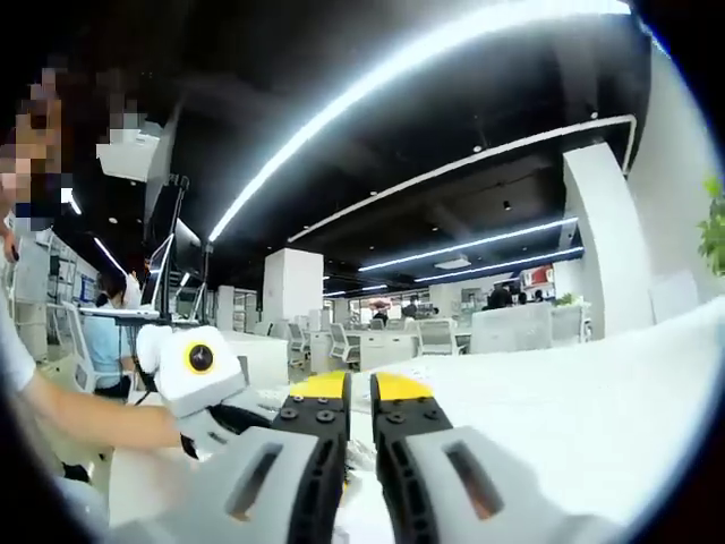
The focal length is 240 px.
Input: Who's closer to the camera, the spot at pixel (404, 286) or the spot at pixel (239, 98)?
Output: The spot at pixel (239, 98)
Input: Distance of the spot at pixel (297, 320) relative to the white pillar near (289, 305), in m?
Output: 0.44 m
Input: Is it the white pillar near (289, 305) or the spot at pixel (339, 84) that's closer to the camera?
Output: The spot at pixel (339, 84)
